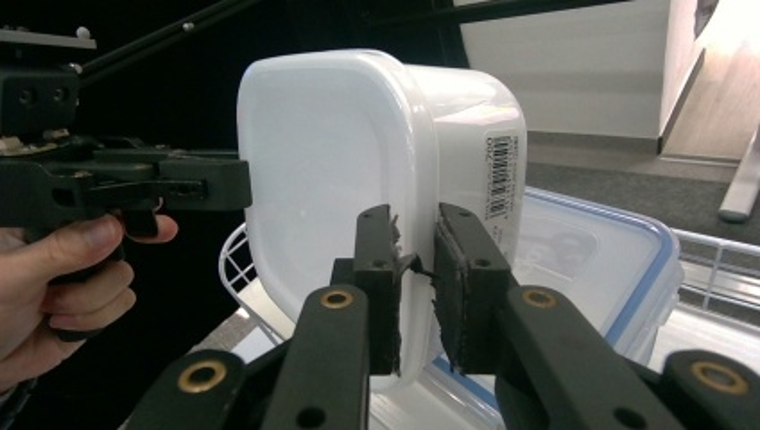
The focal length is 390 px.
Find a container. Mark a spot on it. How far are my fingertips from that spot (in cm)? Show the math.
Where the fingertips would meet: pixel (410, 237), depth ≈ 11.2 cm
Container: pixel (370, 131), depth ≈ 12.3 cm
Ahead = object depth - fingertip depth = 12.3 - 11.2 = 1.1 cm
Right of the fingertips ≈ -1.2 cm
Down from the fingertips ≈ -3.3 cm
Distance = sqrt(ahead^2 + right^2 + down^2) = sqrt(1.1^2 + (-1.2)^2 + (-3.3)^2) = 3.7 cm
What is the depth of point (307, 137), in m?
0.164
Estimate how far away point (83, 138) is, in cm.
20.5
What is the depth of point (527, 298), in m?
0.072
